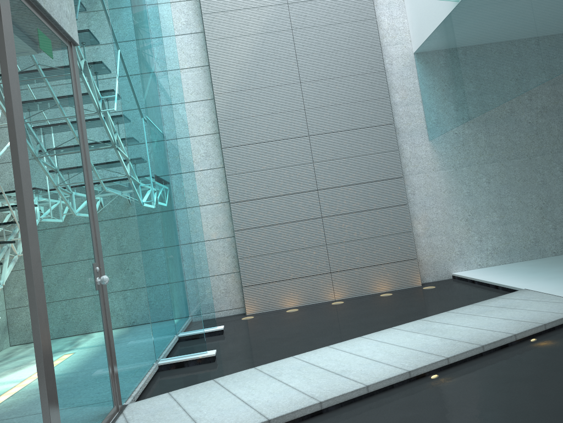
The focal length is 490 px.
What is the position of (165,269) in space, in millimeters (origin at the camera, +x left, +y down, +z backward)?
(866, 556, -3646)

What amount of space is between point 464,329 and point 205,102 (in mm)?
3775

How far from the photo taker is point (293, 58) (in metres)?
5.58

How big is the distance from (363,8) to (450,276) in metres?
3.27

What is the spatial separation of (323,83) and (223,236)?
2.08 metres

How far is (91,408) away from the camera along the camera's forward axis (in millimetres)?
2248

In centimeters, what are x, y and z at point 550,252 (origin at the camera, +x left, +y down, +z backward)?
(-319, 69, -577)

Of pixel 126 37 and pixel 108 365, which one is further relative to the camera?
pixel 126 37

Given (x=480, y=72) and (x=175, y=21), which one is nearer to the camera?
(x=480, y=72)

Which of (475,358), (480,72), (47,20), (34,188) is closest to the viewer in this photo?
(34,188)

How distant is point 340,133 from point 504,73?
1.97 m

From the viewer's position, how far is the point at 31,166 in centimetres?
200

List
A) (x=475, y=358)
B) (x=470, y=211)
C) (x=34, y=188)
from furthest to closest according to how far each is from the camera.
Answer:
(x=470, y=211)
(x=475, y=358)
(x=34, y=188)

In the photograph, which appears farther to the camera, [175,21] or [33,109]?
[175,21]

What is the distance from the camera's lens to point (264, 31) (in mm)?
5579

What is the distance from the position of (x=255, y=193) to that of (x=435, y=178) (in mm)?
2145

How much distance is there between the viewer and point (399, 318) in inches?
160

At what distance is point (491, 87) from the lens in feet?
13.8

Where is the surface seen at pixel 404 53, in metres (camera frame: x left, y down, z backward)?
(-1.48, -1.69, -5.85)

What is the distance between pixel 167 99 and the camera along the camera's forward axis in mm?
3739

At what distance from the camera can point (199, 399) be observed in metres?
2.61

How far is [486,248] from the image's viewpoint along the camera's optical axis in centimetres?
573

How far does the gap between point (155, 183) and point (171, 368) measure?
136 centimetres
